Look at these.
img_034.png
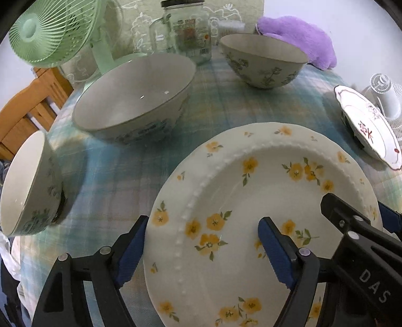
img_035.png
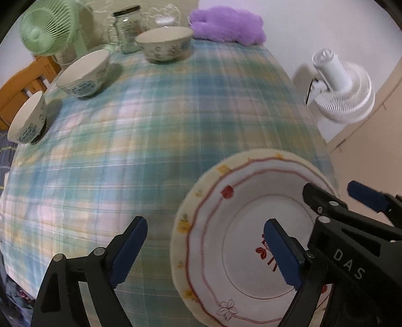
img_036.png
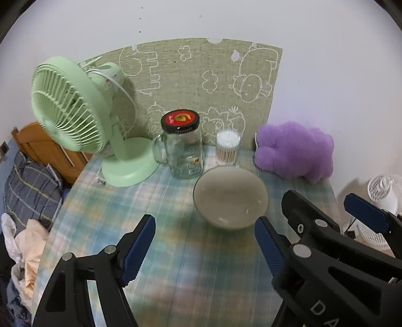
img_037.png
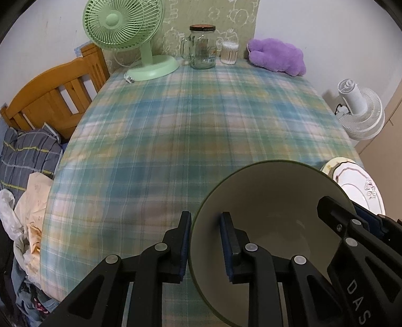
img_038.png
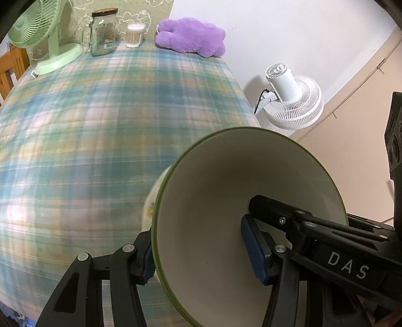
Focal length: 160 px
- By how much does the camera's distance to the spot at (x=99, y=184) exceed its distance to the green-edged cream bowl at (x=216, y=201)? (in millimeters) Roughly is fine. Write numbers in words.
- seventy-one millimetres
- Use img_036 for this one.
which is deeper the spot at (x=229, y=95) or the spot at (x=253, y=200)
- the spot at (x=229, y=95)
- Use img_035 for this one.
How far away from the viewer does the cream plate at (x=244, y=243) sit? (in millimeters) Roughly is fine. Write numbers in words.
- one hundred thirty-eight millimetres
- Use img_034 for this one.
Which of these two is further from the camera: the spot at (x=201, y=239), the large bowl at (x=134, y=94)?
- the large bowl at (x=134, y=94)
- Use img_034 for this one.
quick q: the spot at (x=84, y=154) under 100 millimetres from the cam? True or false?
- false
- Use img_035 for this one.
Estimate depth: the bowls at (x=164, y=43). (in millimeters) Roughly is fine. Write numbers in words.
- two hundred thirty-four millimetres
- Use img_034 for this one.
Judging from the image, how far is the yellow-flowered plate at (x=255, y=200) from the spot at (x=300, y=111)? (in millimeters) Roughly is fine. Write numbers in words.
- one hundred fifty-four millimetres
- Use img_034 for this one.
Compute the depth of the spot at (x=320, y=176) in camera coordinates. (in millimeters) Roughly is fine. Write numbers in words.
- one hundred seventeen millimetres
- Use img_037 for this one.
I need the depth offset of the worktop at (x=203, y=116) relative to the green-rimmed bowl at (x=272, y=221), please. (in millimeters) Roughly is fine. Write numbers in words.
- one hundred seventy-five millimetres
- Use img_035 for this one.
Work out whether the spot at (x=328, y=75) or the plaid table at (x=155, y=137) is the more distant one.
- the spot at (x=328, y=75)
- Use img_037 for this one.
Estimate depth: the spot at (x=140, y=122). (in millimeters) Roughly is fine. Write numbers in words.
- two hundred ninety-nine millimetres
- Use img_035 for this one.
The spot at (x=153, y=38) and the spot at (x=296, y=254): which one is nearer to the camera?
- the spot at (x=296, y=254)
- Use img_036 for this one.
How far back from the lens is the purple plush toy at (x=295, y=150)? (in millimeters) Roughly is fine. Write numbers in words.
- three hundred sixteen millimetres
